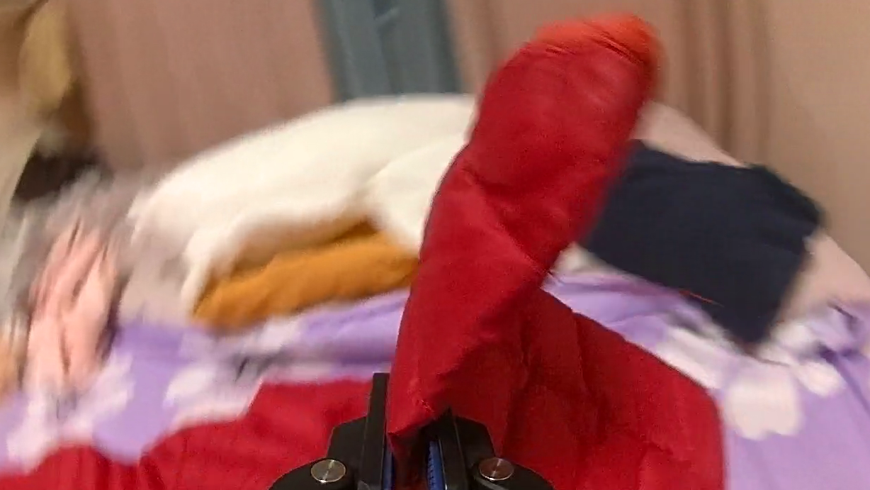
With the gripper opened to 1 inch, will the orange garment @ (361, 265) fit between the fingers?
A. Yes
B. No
B.

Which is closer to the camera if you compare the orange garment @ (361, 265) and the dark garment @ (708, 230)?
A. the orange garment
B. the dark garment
B.

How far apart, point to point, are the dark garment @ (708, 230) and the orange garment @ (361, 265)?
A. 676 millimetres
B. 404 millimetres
B.

